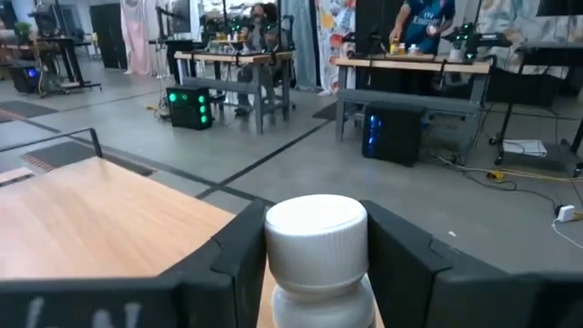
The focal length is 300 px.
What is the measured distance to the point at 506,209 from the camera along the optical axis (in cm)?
168.1

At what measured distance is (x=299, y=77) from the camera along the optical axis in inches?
149.87

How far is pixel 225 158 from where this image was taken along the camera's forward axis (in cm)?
233.2

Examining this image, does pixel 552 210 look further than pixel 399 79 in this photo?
No

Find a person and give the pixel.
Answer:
[421,22]

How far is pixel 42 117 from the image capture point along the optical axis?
10.765 ft

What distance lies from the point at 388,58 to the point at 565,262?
5.284ft

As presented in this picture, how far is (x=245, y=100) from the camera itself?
10.625 ft

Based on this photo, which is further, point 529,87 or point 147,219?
point 529,87

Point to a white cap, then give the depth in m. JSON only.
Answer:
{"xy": [317, 238], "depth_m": 0.078}

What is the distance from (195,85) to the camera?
3062 millimetres

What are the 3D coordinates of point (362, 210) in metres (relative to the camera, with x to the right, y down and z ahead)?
(0.022, 0.014, 0.089)

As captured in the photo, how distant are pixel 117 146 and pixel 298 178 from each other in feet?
5.54

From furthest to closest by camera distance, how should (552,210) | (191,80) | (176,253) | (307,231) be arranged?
(191,80)
(552,210)
(176,253)
(307,231)

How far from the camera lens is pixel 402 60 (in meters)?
2.15

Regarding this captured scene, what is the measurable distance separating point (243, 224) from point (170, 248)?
122 millimetres

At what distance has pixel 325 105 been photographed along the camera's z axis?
3581 mm

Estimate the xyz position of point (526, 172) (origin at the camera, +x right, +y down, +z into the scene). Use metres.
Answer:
(1.672, 0.055, 2.074)

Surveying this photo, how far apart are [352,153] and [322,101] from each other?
4.942 feet
